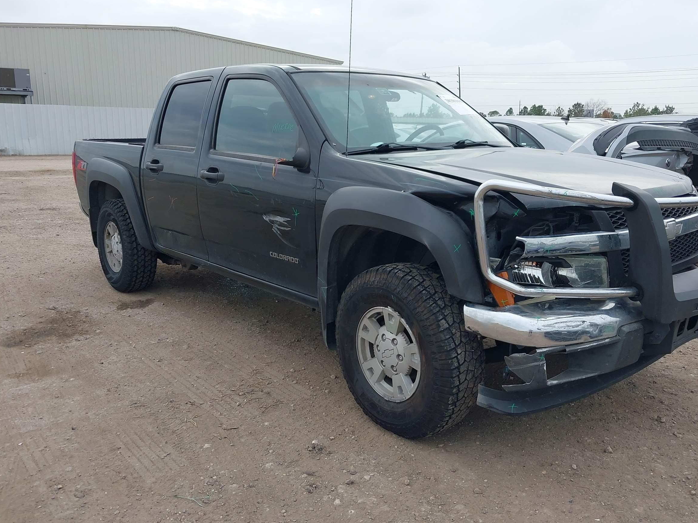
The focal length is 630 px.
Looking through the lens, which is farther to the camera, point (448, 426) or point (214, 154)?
point (214, 154)

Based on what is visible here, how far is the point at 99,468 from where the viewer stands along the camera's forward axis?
9.70ft

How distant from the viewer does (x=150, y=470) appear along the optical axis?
2938mm

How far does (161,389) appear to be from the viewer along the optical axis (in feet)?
12.4

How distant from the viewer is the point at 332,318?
352cm

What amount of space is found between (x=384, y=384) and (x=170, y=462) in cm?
111

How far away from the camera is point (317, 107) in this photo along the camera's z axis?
3774 mm

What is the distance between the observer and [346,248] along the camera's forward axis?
3.44 m

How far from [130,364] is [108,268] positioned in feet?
6.67

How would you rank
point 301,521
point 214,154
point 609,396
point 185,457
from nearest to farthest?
point 301,521, point 185,457, point 609,396, point 214,154

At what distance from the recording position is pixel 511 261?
9.02 feet

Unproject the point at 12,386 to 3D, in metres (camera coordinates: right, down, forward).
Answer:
(-2.03, 0.76, 3.83)

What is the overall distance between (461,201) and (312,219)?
103 centimetres

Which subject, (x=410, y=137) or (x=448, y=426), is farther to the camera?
(x=410, y=137)

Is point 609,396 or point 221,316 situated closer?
point 609,396

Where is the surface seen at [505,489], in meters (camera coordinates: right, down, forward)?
(0.69, 1.01, 2.78)

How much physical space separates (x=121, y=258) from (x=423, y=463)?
12.3 ft

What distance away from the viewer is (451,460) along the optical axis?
118 inches

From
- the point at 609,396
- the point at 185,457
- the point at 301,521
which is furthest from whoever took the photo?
the point at 609,396

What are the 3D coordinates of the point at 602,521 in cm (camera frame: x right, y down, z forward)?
(103, 105, 254)

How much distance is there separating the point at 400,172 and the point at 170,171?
7.69ft

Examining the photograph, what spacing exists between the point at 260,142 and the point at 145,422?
6.01 feet

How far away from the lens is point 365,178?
3274 mm
